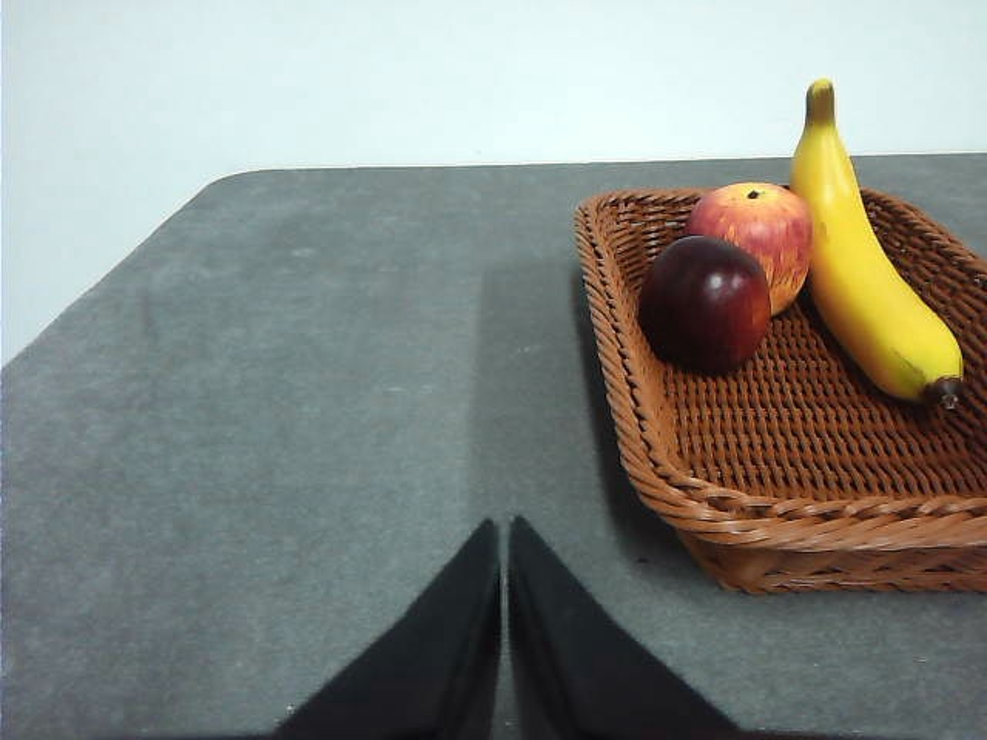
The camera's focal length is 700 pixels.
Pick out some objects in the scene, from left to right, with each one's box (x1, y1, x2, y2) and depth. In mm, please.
1. brown wicker basket: [575, 190, 987, 592]; 294 mm
2. red apple: [638, 236, 770, 375]; 324 mm
3. red apple: [686, 182, 813, 316]; 360 mm
4. yellow banana: [790, 79, 962, 409]; 308 mm

